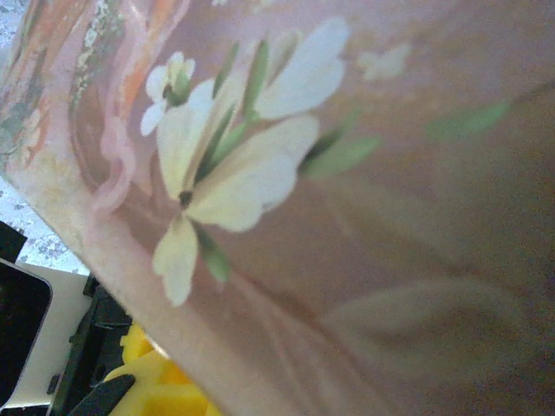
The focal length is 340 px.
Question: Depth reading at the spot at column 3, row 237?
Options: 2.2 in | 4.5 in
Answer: 4.5 in

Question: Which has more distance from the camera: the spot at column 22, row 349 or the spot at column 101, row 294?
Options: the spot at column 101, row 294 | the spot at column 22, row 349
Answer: the spot at column 101, row 294

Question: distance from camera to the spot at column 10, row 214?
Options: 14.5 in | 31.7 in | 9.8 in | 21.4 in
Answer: 21.4 in

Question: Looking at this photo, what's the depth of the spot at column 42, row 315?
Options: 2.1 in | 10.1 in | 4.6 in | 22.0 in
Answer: 4.6 in

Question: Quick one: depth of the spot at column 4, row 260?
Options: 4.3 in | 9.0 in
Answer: 4.3 in

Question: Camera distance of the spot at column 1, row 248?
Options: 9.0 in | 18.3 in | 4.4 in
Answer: 4.4 in

